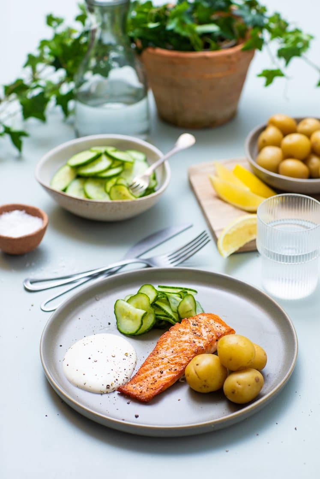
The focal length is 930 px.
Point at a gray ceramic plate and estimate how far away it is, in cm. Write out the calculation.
Location: (178, 396)
Opposite edges: (42, 359), (295, 346)
Size in the image = sqrt((295 - 42)^2 + (359 - 346)^2) = 253 px
True size: about 25.8 cm
Depth = focal length * true size / size in the image = 930 * 25.8 / 253 = 94.8 cm
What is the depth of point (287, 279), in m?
1.024
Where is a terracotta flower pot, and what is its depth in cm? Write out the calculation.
Location: (196, 84)
Opposite edges: (149, 85), (243, 82)
Size in the image = sqrt((243 - 149)^2 + (85 - 82)^2) = 94 px
True size: about 13.1 cm
Depth = focal length * true size / size in the image = 930 * 13.1 / 94 = 129.6 cm
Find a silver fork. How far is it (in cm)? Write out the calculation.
Location: (150, 261)
Opposite edges: (25, 287), (207, 242)
Size in the image = sqrt((207 - 25)^2 + (287 - 242)^2) = 187 px
True size: about 21.6 cm
Depth = focal length * true size / size in the image = 930 * 21.6 / 187 = 107.4 cm
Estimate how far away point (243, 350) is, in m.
0.869
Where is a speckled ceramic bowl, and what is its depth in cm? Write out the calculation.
Location: (95, 205)
Opposite edges: (35, 172), (167, 184)
Size in the image = sqrt((167 - 35)^2 + (184 - 172)^2) = 133 px
True size: about 16.8 cm
Depth = focal length * true size / size in the image = 930 * 16.8 / 133 = 117.5 cm
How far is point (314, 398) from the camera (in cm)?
90.5
